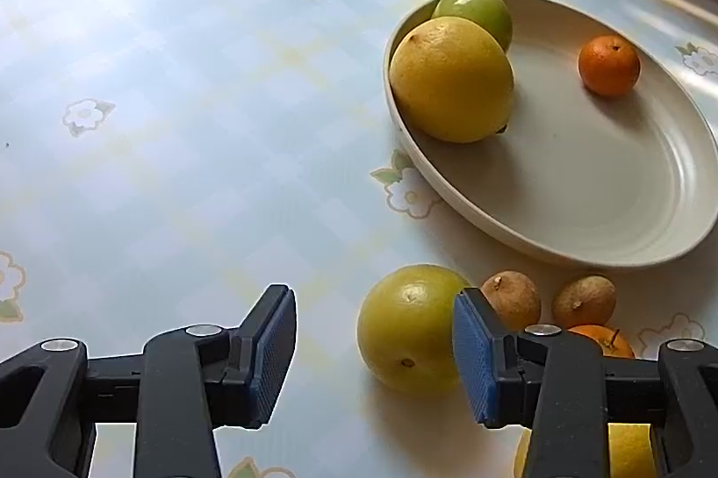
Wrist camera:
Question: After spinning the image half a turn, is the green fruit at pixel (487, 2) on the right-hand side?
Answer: no

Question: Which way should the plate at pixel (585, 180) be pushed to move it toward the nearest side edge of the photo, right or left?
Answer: right

